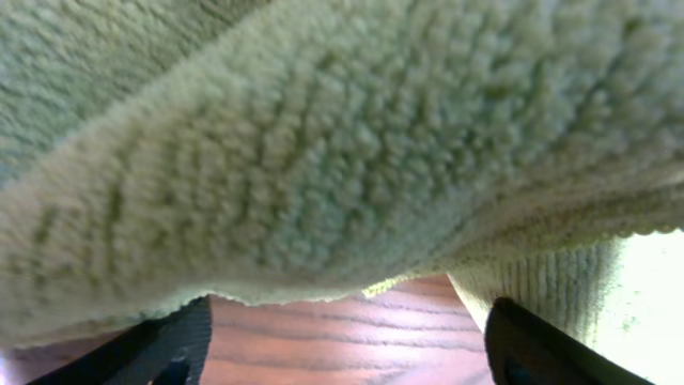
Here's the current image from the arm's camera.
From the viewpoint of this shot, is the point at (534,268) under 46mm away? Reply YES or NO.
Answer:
NO
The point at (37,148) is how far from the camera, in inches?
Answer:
2.6in
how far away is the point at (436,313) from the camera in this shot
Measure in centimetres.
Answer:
16.7cm
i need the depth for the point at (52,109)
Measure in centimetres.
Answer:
6.5cm
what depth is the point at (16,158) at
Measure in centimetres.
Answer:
6.4cm
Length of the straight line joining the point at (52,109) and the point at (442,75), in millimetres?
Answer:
72mm
